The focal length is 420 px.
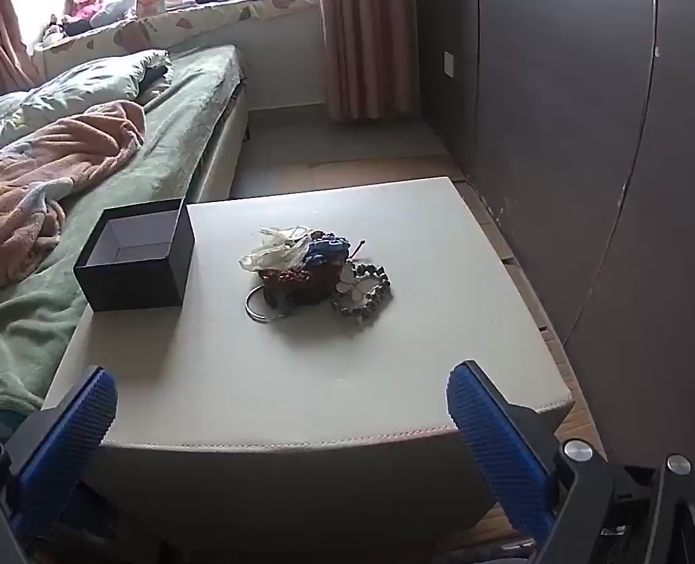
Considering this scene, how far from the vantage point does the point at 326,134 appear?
1829 mm

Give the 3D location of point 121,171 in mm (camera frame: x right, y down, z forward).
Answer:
(-418, -204, 676)

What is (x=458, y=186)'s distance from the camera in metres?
1.437

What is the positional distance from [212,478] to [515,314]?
30.0 cm

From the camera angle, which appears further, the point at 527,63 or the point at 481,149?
the point at 481,149

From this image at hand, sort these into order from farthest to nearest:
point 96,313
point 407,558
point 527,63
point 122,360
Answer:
point 527,63, point 407,558, point 96,313, point 122,360

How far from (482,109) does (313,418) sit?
3.964 feet

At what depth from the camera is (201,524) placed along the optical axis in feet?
1.335

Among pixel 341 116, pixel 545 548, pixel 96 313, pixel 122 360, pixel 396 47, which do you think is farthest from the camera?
pixel 341 116

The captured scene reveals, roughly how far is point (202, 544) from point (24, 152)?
2.425ft

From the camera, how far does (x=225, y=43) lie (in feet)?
5.412

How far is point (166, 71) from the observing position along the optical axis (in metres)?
1.056

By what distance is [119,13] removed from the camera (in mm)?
1851

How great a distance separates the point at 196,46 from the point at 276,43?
38.3 centimetres

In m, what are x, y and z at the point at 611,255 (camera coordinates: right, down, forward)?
(0.512, -0.038, 0.685)

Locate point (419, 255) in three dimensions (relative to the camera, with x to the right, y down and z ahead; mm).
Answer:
(78, -28, 445)

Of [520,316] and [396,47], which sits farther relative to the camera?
[396,47]

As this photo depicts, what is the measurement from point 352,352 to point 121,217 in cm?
31.8

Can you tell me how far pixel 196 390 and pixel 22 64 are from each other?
2263 millimetres

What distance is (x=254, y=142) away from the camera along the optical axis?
71.58 inches

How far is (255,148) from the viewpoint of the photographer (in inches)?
69.38

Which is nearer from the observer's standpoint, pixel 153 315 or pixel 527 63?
pixel 153 315

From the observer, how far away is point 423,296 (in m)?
0.397
